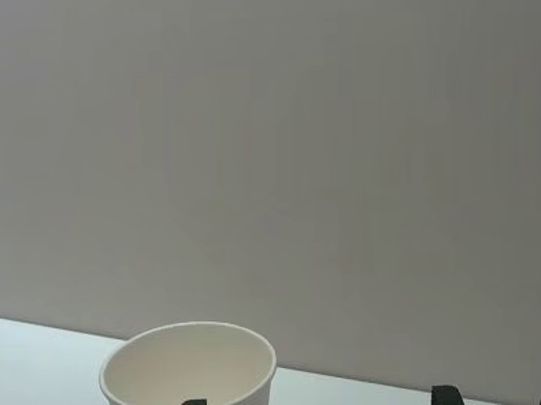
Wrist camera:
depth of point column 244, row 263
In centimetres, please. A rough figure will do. About 45 cm.
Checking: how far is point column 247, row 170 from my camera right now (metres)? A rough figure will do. About 0.43 m.
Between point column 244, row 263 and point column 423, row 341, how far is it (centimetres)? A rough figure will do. About 16 cm.
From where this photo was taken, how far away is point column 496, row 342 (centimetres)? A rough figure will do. About 39 cm.
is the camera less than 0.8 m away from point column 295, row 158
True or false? True.
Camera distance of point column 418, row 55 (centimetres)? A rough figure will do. About 36 cm.
